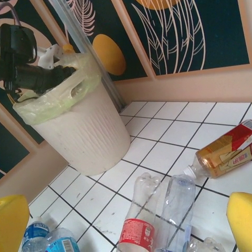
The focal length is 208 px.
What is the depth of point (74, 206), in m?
0.60
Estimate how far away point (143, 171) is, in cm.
56.7
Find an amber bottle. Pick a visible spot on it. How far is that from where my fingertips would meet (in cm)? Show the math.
Where the fingertips would meet: pixel (127, 204), depth ≈ 9.3 cm
Amber bottle: pixel (233, 149), depth ≈ 40.9 cm
Ahead = object depth - fingertip depth = 40.9 - 9.3 = 31.6 cm
Right of the fingertips ≈ 21.8 cm
Down from the fingertips ≈ 0.9 cm
Distance = sqrt(ahead^2 + right^2 + down^2) = sqrt(31.6^2 + 21.8^2 + 0.9^2) = 38.4 cm
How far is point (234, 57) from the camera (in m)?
0.53
